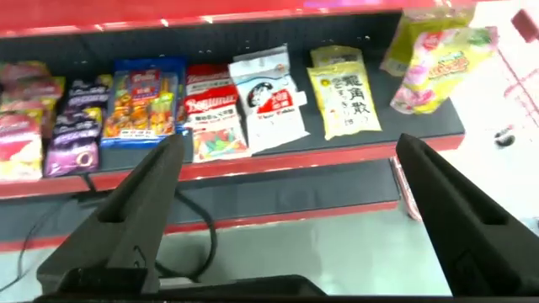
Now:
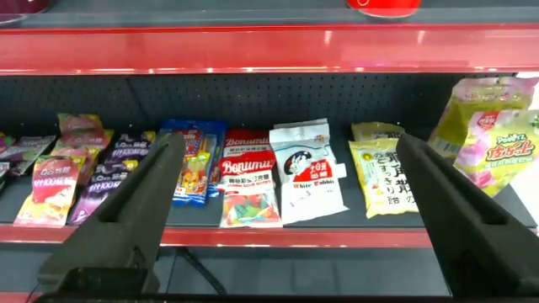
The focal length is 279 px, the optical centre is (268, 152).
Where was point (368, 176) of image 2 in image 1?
[326, 101]
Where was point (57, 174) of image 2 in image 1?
[15, 130]
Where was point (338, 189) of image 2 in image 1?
[299, 116]
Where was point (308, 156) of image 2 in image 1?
[269, 87]
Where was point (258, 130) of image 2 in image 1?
[218, 64]
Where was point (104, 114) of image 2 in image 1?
[48, 58]
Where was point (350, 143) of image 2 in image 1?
[309, 70]
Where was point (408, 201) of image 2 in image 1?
[362, 121]
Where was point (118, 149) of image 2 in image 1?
[74, 97]
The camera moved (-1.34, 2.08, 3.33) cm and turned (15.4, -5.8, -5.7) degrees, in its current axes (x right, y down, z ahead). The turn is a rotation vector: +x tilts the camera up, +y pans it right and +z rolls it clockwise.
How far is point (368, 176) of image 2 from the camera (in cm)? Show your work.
Match in image 1: (326, 101)
Lens distortion: small
With the camera's turn undone = (326, 101) rotated by (-15.4, 5.8, 5.7) degrees = (357, 184)
Shift in x = 357 − 368 = -11 px
Pixels from centre = 357 − 268 = 89 px
Depth = (focal length × move right − pixels from centre × move ahead) / shift = (279 × (-1.34) − 89 × 3.33) / (-11) = (-373.86 − 296.37) / (-11) = -670.23 / (-11) = 60.9 cm
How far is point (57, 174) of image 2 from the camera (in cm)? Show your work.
Match in image 1: (15, 130)
Lens distortion: small
With the camera's turn undone = (15, 130) rotated by (-15.4, 5.8, 5.7) degrees = (61, 182)
Shift in y = 182 − 174 = 8 px, too small to triangulate
Depth by eye ≈ 63.0 cm
